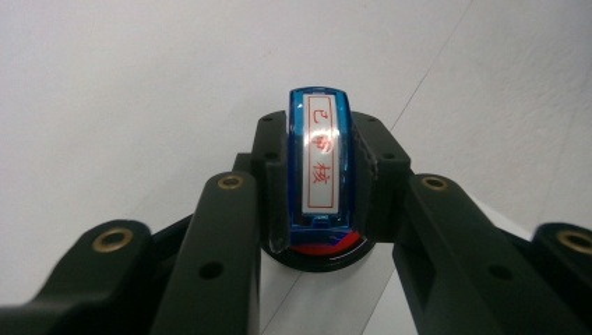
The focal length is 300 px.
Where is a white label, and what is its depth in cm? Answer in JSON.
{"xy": [321, 130], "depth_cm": 10.3}
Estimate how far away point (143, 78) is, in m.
0.171
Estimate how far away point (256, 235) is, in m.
0.066
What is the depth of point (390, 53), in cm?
19.1
